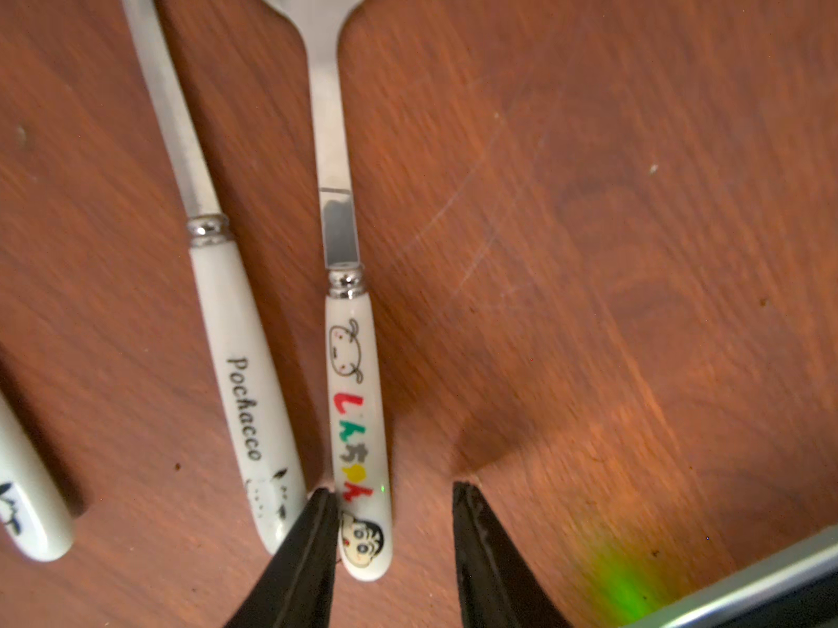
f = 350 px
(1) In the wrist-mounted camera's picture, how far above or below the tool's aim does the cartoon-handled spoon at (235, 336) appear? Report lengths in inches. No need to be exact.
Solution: You need 2 inches up.
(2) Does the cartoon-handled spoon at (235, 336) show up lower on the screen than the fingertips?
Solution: No.
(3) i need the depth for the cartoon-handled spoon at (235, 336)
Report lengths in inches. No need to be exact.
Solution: Roughly 3 inches.
